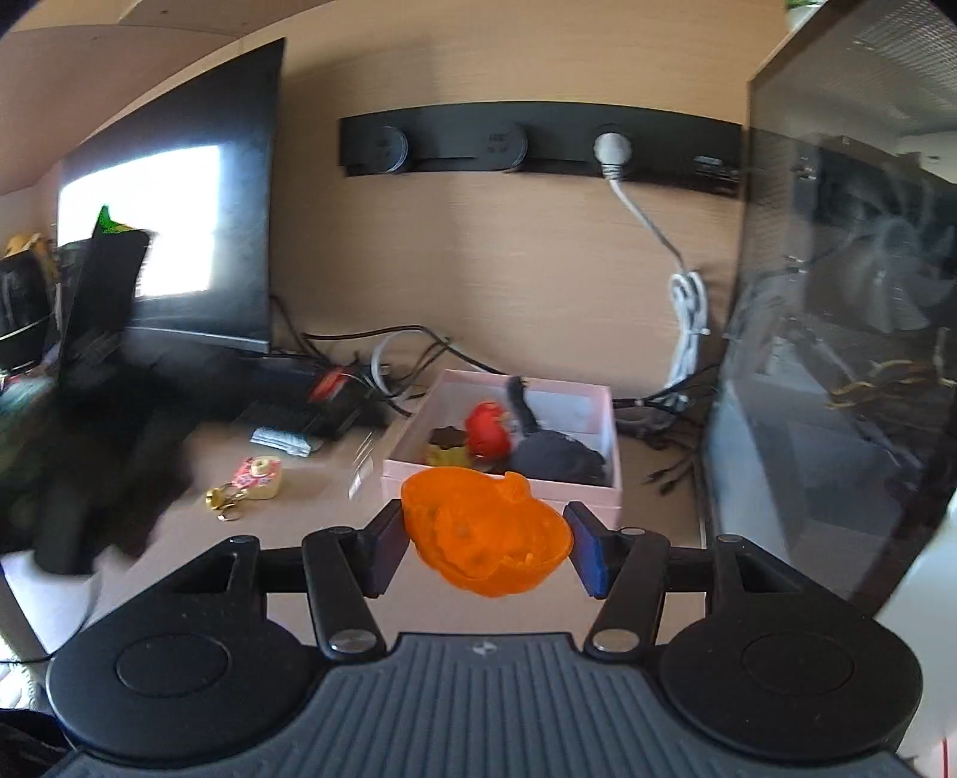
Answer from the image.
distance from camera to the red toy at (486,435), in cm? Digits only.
45.0
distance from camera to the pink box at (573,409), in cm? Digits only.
50.4
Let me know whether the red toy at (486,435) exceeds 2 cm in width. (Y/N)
Y
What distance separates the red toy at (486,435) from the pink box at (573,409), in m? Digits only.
0.116
